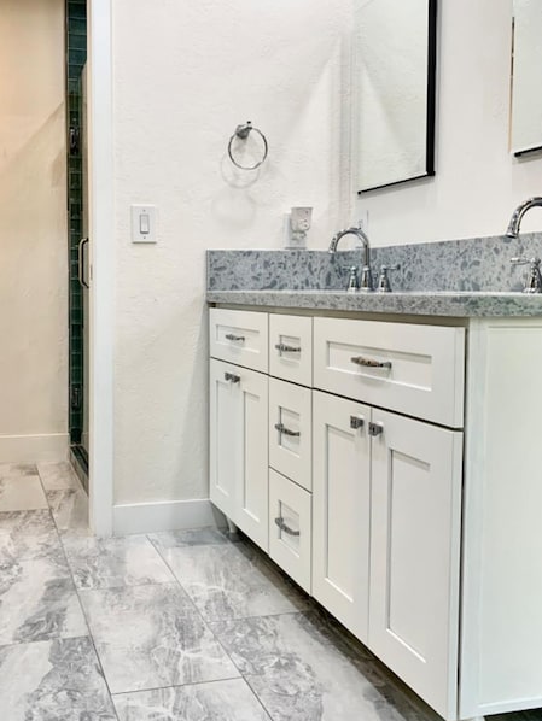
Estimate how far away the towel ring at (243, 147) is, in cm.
254.7
